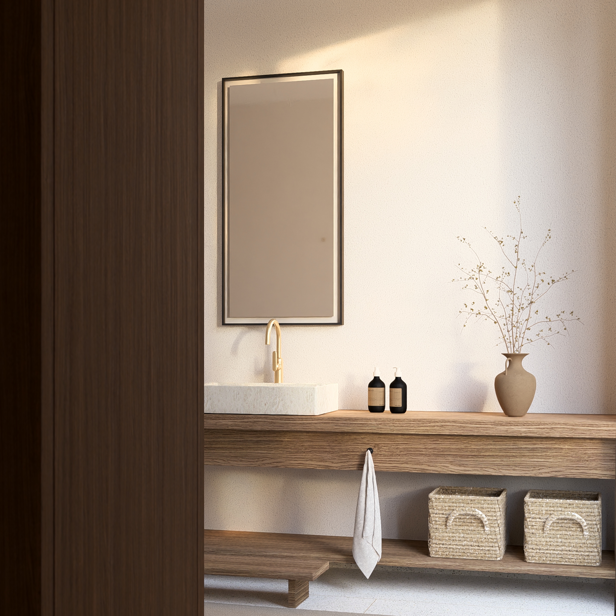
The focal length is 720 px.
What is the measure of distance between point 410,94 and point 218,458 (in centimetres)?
178

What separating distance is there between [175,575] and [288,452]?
2.06 m

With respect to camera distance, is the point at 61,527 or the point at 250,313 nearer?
the point at 61,527

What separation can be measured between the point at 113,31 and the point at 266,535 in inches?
109

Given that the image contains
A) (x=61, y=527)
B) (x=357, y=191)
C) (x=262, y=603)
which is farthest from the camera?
(x=357, y=191)

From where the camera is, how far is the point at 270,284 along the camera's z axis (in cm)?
331

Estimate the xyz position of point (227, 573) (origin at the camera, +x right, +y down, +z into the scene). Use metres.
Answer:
(-0.29, 0.97, 2.64)

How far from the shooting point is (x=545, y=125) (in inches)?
120

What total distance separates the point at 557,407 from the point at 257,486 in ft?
4.46

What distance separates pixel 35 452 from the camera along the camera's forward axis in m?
0.57

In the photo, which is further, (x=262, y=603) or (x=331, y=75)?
(x=331, y=75)

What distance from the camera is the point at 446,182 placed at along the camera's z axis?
10.3ft

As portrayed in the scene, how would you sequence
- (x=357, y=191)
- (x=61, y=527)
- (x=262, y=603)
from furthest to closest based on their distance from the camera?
1. (x=357, y=191)
2. (x=262, y=603)
3. (x=61, y=527)

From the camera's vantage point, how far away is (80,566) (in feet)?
2.06

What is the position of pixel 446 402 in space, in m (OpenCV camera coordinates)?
(0.60, 0.41, 3.09)

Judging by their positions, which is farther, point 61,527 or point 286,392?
point 286,392

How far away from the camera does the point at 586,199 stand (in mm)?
2992

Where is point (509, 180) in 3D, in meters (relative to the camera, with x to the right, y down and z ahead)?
(0.86, -0.54, 3.08)

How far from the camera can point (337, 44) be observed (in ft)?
10.8

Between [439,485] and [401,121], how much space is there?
160 cm

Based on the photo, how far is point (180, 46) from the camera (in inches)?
33.1

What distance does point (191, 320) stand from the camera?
848mm

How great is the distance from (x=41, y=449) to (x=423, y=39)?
9.90ft
